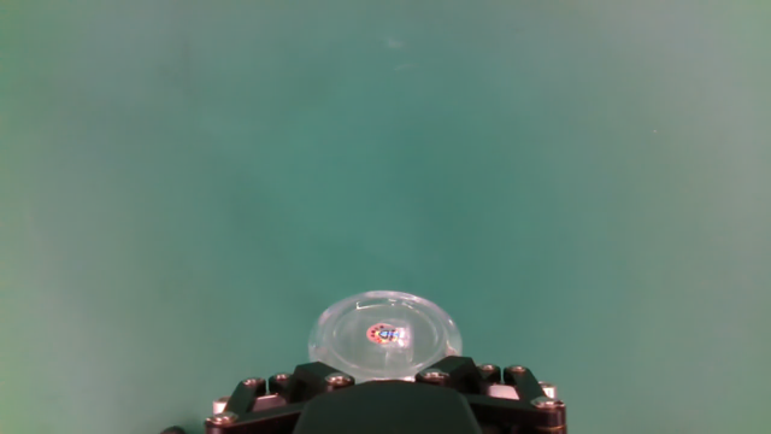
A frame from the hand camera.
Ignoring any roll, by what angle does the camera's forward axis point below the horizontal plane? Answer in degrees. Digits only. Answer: 80
